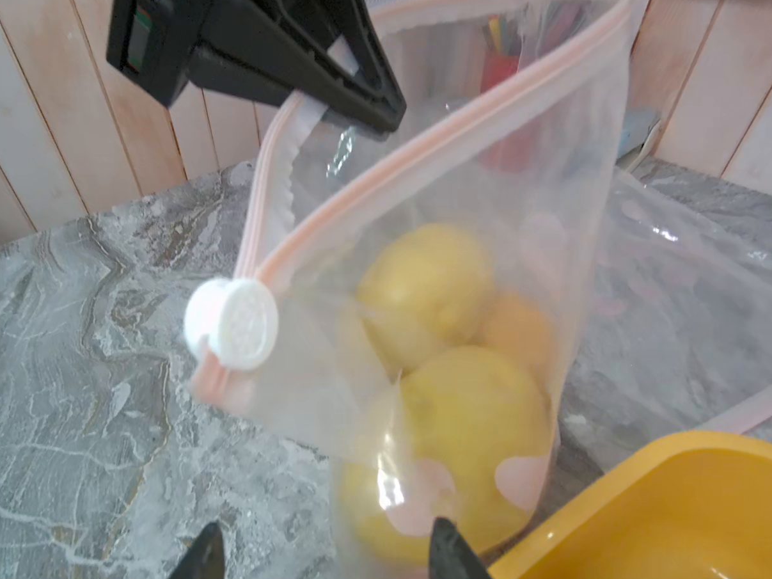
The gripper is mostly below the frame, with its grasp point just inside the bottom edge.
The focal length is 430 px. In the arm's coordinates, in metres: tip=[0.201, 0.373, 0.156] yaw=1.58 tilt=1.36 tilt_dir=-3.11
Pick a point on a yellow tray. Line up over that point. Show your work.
Yellow tray: pixel (719, 526)
Where the gripper would land: below the image
Offset right in the image ≈ 0.170 m
Offset up in the image ≈ 0.052 m
Image right, in the arm's axes = (cos(yaw), sin(yaw)) = (cos(1.58), sin(1.58)) = (-0.009, 1.000)
Image up, in the arm's axes = (-sin(yaw), cos(yaw)) = (-1.000, -0.009)
Move = offset right * image right + offset up * image up = 0.170 * (-0.009, 1.000) + 0.052 * (-1.000, -0.009) = (-0.054, 0.170) m
Goal = tip + move = (0.201, 0.373) + (-0.054, 0.170) = (0.147, 0.543) m
Length of the move = sqrt((-0.054)^2 + 0.170^2) = 0.178 m
Lined up already (within 0.02 m)? 0.178 >= 0.02, so no
